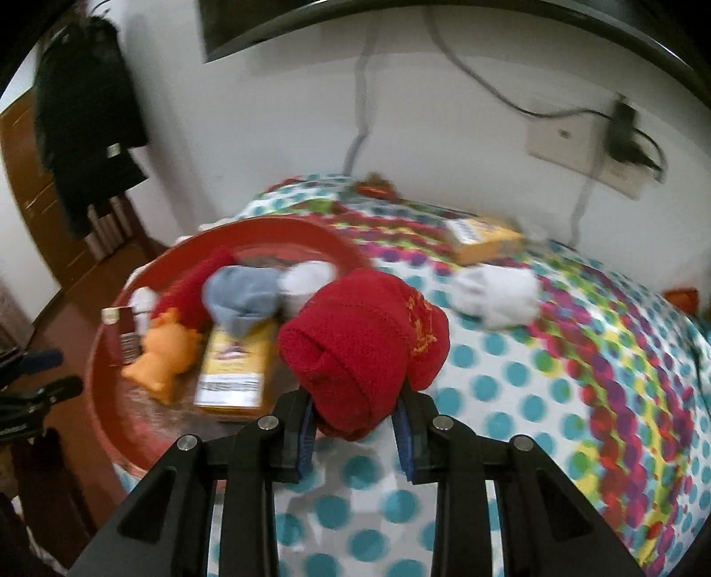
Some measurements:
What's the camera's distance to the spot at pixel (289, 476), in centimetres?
6.4 cm.
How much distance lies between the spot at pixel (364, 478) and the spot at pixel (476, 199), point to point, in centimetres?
37.1 cm.
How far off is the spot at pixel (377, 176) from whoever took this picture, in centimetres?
41.0 cm.
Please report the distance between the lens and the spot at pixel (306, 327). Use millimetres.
88 mm.
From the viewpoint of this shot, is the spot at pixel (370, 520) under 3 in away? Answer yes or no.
No.
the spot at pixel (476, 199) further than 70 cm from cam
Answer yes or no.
No.
